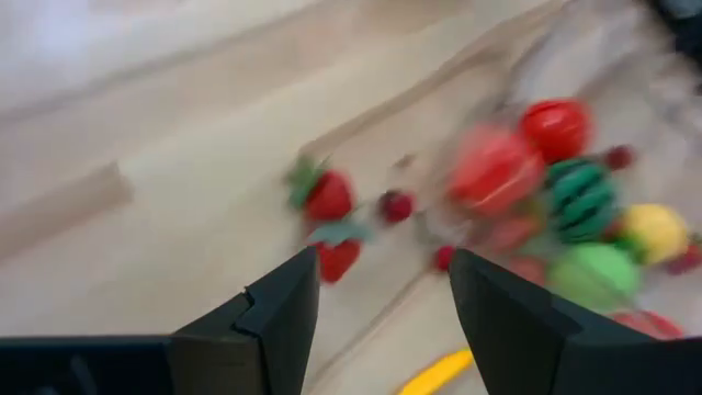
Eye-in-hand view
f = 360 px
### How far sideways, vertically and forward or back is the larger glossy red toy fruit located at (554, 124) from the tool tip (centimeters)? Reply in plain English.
13.8 cm right, 1.9 cm up and 16.9 cm forward in the hand's frame.

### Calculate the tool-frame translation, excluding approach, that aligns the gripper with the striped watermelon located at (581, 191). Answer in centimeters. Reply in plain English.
To line the gripper up with the striped watermelon located at (581, 191) in its own frame, it should move 14.6 cm right and 2.1 cm down.

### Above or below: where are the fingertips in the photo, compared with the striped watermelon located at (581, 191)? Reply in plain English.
In the photo, the fingertips are below the striped watermelon located at (581, 191).

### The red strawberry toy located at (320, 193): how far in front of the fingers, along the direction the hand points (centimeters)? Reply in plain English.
10.2 cm or so.

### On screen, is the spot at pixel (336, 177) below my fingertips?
No.

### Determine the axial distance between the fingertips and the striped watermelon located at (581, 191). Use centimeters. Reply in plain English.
Looks like 13.5 cm.

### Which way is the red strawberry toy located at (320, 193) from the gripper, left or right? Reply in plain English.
Left!

